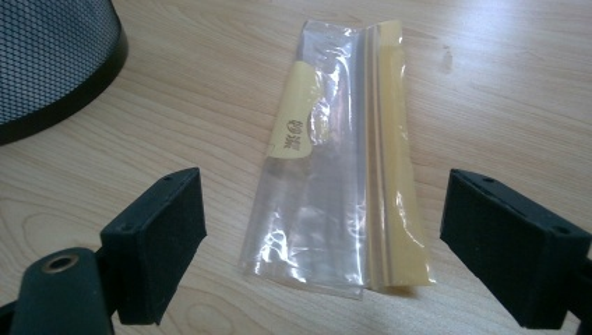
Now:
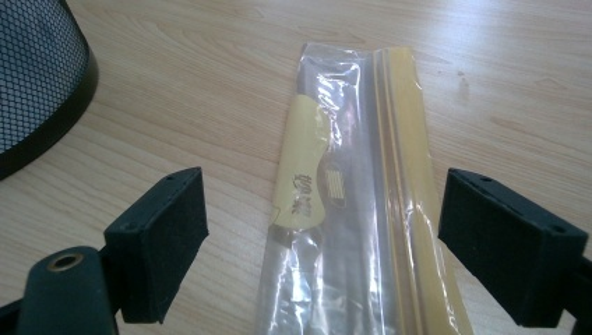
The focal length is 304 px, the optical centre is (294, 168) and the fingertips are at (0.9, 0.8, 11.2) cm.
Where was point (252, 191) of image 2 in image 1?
[253, 137]
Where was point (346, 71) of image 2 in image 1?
[340, 44]
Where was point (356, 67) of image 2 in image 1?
[349, 41]
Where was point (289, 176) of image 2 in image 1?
[284, 122]
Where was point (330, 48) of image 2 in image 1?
[327, 25]
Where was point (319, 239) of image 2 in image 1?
[306, 173]
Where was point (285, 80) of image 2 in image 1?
[287, 52]
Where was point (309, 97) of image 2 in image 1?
[305, 63]
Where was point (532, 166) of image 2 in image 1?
[501, 122]
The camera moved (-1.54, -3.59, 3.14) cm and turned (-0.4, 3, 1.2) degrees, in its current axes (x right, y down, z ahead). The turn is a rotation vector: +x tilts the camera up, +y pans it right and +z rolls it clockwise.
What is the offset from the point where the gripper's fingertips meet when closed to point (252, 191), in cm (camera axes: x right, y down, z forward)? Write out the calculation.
Match in image 1: (253, 137)
Lens distortion: small
Without the rotation = (253, 137) rotated by (0.4, -3, -1.2) degrees = (236, 136)
Disparity in y = 136 - 191 = -55 px
Pixels from centre = 136 - 168 = -32 px
Depth = (focal length × move down - pixels from centre × move ahead) / disparity = (304 × (-3.59) - (-32) × 3.14) / (-55) = (-1091.36 - (-100.48)) / (-55) = -990.88 / (-55) = 18.0 cm
Right of the camera = (x - centre x) × depth / focal length = (252 - 294) × 18.0 / 304 = -2.5 cm
Down from the camera = (y - centre y) × depth / focal length = (191 - 168) × 18.0 / 304 = 1.4 cm
Offset = (right, down, depth) - fingertips = (-2.5, 1.4, 18.0) - (0.9, 0.8, 11.2) = (-3.4, 0.6, 6.8) cm
Would closing now pinch that exact spot? no
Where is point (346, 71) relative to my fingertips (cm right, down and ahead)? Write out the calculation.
Match in image 1: (340, 44)
Lens distortion: small
Without the rotation = (340, 44) rotated by (0.4, -3, -1.2) degrees = (321, 42)
Disparity in y = 42 - 71 = -29 px
Pixels from centre = 42 - 168 = -126 px
Depth = (focal length × move down - pixels from centre × move ahead) / disparity = (304 × (-3.59) - (-126) × 3.14) / (-29) = (-1091.36 - (-395.64)) / (-29) = -695.72 / (-29) = 24.0 cm
Right of the camera = (x - centre x) × depth / focal length = (346 - 294) × 24.0 / 304 = 4.1 cm
Down from the camera = (y - centre y) × depth / focal length = (71 - 168) × 24.0 / 304 = -7.7 cm
Offset = (right, down, depth) - fingertips = (4.1, -7.7, 24.0) - (0.9, 0.8, 11.2) = (3.2, -8.5, 12.8) cm
Would closing now pinch that exact spot? no
